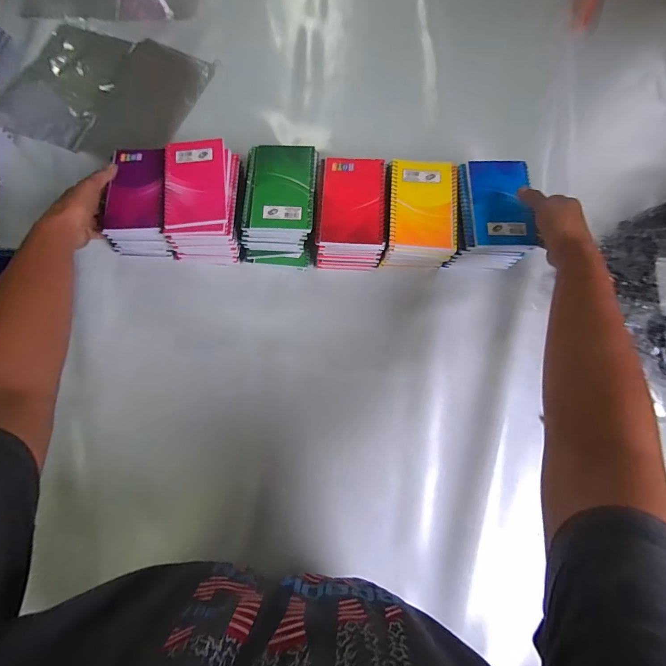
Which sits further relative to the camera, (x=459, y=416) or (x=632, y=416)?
(x=459, y=416)

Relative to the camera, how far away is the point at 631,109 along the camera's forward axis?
0.62m

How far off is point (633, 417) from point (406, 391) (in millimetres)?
253

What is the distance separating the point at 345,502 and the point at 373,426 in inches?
3.99

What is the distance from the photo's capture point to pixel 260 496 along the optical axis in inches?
18.63

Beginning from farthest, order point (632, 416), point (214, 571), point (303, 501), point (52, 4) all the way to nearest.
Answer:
1. point (52, 4)
2. point (303, 501)
3. point (214, 571)
4. point (632, 416)

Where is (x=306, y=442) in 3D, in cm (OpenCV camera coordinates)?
(-3.7, 14.7, 49.0)

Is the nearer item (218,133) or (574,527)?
(574,527)

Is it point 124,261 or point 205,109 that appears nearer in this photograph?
point 124,261

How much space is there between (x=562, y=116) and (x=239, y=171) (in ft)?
1.76

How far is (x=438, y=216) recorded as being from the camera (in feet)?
1.52

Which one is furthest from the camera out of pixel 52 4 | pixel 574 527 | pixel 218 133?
pixel 52 4

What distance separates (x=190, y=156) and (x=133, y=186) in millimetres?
96

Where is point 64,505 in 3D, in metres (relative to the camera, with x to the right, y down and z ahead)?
(-0.336, 0.215, 0.451)

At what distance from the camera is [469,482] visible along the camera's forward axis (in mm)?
455

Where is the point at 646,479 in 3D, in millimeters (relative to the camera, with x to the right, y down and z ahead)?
(217, 100, 254)

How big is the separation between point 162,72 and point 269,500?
29.04 inches

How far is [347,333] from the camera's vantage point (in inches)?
19.92

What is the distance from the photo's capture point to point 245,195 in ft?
1.52

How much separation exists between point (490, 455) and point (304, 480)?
0.792 ft

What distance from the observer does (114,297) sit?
1.720ft

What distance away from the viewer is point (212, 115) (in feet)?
1.97

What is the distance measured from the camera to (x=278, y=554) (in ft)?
1.47
